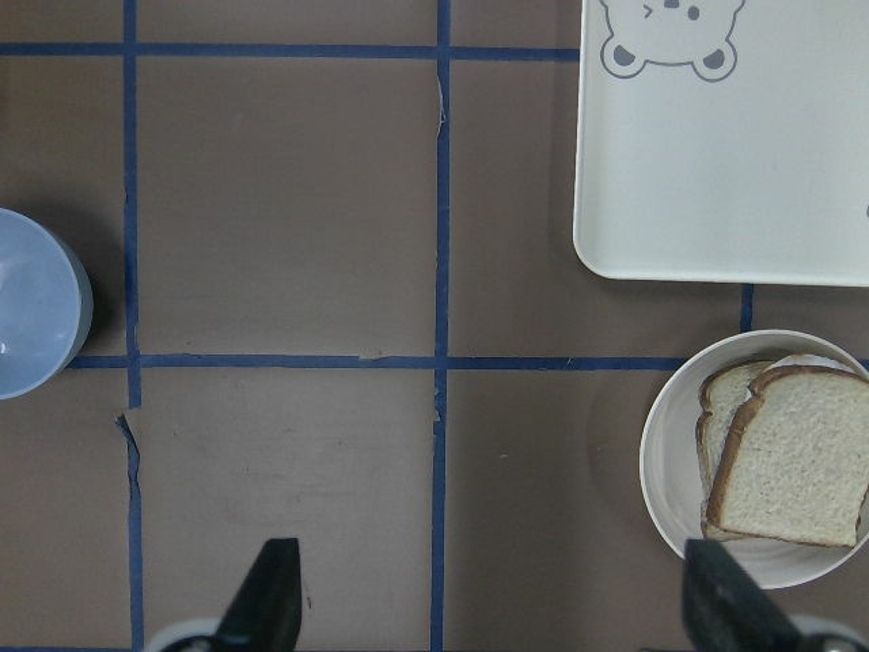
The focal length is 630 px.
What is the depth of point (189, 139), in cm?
48.4
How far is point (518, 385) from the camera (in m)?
0.50
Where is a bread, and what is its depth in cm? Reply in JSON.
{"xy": [792, 478], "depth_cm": 46.7}
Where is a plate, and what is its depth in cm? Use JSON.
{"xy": [777, 564], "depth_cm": 49.4}
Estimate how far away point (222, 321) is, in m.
0.49
